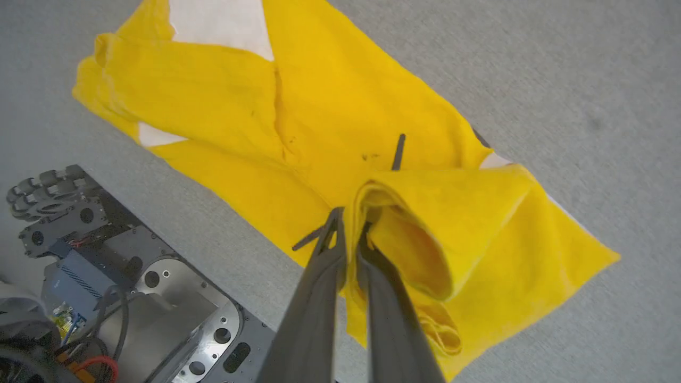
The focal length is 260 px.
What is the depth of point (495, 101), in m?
0.166
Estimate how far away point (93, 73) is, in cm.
17.3
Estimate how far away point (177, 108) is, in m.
0.164
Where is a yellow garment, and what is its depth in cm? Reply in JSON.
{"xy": [291, 121], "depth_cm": 16.4}
